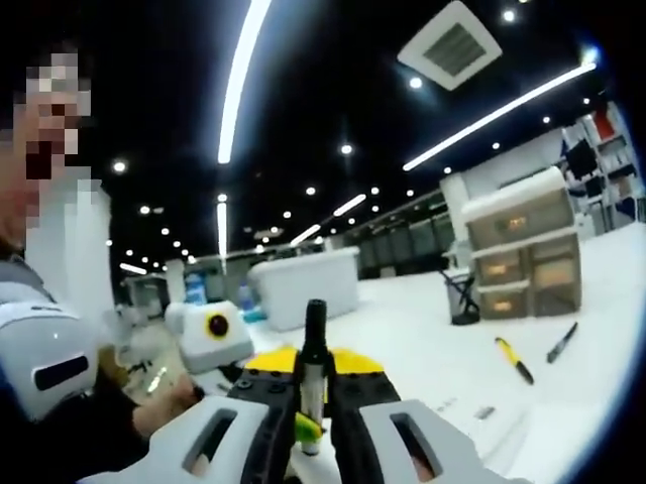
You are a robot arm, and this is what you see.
<question>how far away is the spot at <475, 114> from the camera in this shot</question>
<answer>2.27 meters</answer>
<question>Tell me how far into the scene the spot at <296, 371> sits, measured from the camera.</question>
<answer>0.09 meters</answer>
<question>In this picture, how far from the camera is the spot at <231, 132>?</question>
<answer>1.96 meters</answer>
<question>Tell me the distance from the viewpoint to the spot at <333, 202>.</question>
<answer>5.27 meters</answer>
<question>Check whether the spot at <464, 400> lies at a greater depth than the spot at <442, 341>.</question>
<answer>No</answer>
